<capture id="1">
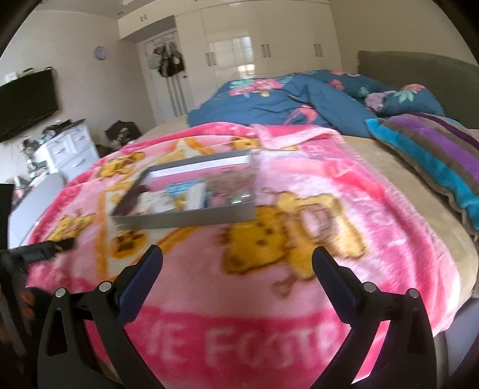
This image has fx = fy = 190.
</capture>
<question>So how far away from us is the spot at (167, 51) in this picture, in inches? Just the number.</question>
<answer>94.3</answer>
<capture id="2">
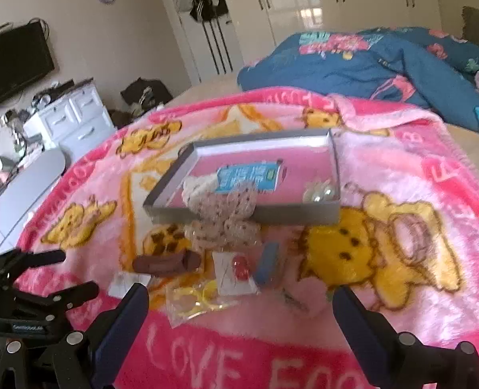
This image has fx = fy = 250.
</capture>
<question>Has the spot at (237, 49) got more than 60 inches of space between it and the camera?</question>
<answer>Yes.</answer>
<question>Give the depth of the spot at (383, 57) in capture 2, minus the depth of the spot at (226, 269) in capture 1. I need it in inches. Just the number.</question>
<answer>11.1</answer>
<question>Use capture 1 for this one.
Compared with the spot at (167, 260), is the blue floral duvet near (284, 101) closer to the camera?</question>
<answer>No.</answer>
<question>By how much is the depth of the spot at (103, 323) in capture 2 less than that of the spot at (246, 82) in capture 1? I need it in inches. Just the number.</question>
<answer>24.8</answer>
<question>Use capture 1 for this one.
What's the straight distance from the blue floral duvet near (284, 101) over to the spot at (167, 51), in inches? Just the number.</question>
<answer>125.8</answer>
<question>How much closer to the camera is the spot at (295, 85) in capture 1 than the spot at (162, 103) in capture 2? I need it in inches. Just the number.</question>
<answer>63.5</answer>
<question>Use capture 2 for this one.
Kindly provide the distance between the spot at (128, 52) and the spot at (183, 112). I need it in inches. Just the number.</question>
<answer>81.0</answer>
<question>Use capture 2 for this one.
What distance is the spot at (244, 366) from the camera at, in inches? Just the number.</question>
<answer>7.3</answer>
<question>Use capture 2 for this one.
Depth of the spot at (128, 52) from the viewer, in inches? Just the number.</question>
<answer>84.6</answer>
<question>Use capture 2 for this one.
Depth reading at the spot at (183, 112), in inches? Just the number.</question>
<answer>33.9</answer>
